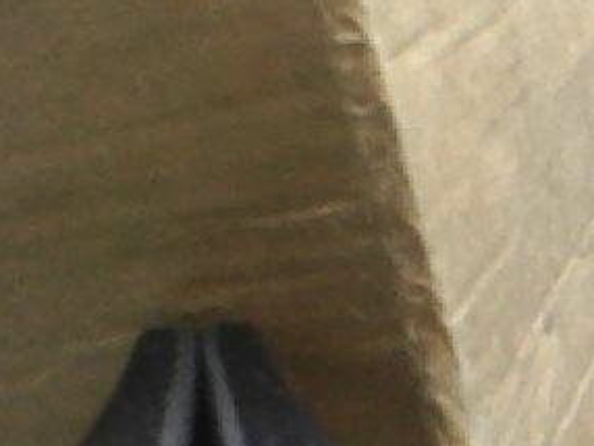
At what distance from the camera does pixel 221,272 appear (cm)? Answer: 11.6cm
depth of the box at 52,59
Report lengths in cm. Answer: 10.8cm
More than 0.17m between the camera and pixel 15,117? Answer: no
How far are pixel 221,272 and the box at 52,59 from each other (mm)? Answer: 30mm
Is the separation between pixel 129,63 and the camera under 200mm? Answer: yes
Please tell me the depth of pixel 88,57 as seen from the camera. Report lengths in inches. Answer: 4.2in
